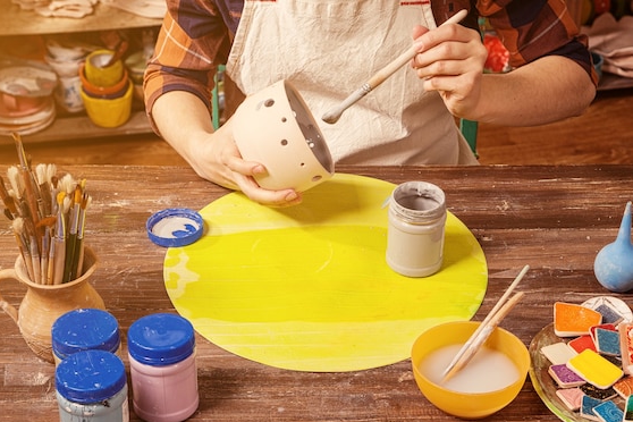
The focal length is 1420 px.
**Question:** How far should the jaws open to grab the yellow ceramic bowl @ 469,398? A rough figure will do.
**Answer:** about 0.1 m

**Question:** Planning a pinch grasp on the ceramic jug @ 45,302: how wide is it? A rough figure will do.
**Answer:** about 0.1 m

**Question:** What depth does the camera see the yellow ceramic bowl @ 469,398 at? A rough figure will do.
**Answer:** about 1.3 m

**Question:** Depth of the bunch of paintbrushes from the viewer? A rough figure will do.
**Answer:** about 1.4 m

